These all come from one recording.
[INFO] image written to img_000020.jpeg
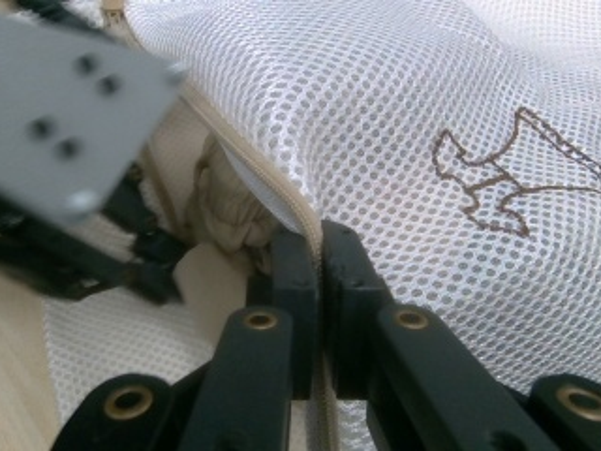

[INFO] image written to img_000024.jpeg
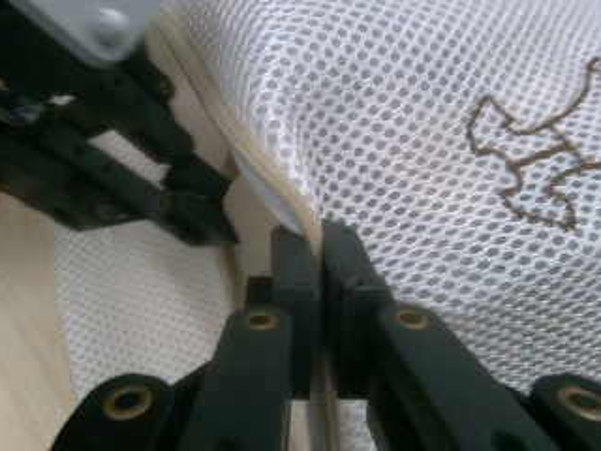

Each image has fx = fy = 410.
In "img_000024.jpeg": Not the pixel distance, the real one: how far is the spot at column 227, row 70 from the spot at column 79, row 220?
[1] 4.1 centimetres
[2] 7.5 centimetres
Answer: 2
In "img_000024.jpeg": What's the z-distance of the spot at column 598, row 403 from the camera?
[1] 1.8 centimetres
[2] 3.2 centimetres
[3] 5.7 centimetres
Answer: 3
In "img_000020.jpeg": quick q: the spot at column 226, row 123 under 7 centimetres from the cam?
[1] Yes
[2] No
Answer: 2
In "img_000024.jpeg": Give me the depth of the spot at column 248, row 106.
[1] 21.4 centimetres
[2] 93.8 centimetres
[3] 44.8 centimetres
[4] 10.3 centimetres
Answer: 4
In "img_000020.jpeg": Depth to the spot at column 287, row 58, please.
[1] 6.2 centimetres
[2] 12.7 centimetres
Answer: 2
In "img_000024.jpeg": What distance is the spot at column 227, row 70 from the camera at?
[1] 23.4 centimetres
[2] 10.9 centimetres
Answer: 2
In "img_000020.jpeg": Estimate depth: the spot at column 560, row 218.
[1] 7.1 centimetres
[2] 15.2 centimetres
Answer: 2
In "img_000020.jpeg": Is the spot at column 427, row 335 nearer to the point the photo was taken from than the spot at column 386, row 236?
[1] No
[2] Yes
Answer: 2
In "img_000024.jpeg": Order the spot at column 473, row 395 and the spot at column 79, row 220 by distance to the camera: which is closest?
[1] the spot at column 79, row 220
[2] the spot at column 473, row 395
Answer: 2
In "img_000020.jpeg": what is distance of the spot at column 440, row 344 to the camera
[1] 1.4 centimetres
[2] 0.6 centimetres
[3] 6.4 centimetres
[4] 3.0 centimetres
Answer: 3
